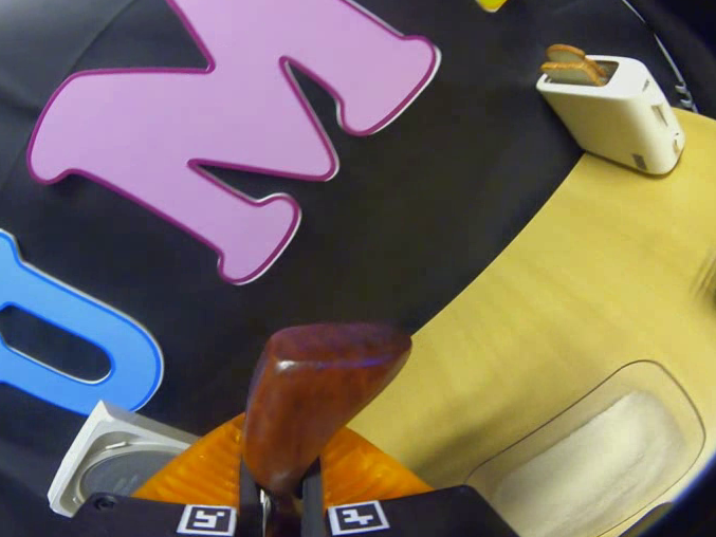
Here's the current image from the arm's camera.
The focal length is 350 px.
<question>Depth check: which is nearer the camera, the spot at pixel (145, 58) or the spot at pixel (291, 263)? Answer in a sentence.</question>
<answer>The spot at pixel (145, 58) is closer.</answer>
<question>I'm trying to tell which is farther from the camera, the spot at pixel (332, 448) or the spot at pixel (60, 90). Answer in a sentence.</question>
<answer>The spot at pixel (60, 90) is more distant.</answer>
<question>The spot at pixel (525, 413) — depth? No need to be exact. Tell me briefly.</question>
<answer>Maybe 359 millimeters.</answer>
<question>Distance from the spot at pixel (332, 448) to the spot at pixel (337, 168)? No need to be exact. Tell me briefly.</question>
<answer>About 291 millimeters, straight-line.</answer>
